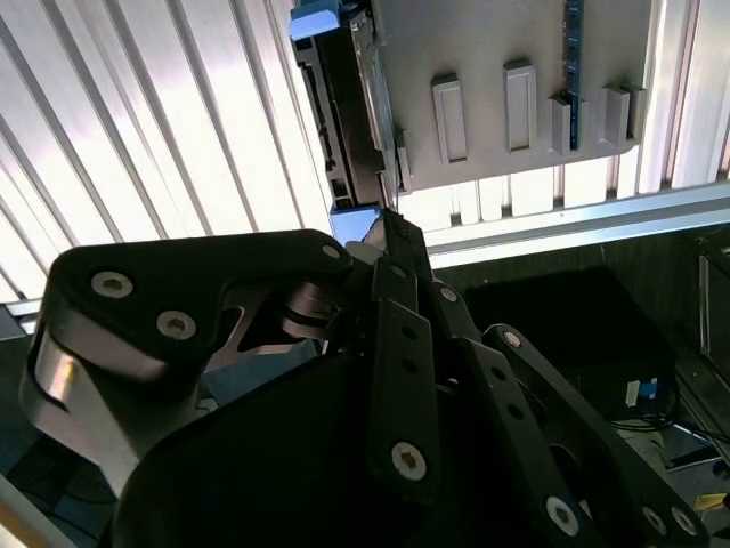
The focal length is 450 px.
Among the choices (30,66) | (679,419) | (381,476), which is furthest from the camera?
(679,419)

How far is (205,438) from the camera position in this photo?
0.210 feet

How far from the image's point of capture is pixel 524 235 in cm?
36.3

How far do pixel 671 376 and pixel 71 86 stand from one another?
121.2 centimetres

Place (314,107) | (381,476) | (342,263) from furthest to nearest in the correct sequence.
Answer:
(314,107), (342,263), (381,476)

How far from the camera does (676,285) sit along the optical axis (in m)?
1.331

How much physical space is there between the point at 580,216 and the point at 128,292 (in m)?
0.347

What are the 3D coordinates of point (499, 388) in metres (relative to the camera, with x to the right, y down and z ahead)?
(0.026, 0.023, 0.087)

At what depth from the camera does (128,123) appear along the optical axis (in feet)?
1.056

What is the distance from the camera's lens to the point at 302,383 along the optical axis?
0.262ft

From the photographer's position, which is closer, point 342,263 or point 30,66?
point 342,263

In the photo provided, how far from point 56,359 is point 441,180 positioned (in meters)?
0.290

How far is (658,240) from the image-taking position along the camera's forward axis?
4.120 ft

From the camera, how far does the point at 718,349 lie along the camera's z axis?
1.182 metres

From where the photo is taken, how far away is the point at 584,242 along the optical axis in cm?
36.1

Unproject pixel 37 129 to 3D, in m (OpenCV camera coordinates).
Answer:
(-0.238, -0.103, 0.325)

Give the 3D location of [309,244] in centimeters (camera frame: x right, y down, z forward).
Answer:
(-1.3, -0.7, 11.1)

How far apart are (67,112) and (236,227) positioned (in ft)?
0.464

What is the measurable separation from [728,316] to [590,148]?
1.168 m

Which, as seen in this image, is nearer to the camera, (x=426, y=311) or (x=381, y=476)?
(x=381, y=476)

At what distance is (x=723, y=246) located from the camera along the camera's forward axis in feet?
3.562

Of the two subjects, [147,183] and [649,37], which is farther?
[147,183]

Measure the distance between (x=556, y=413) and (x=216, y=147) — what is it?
0.302 meters
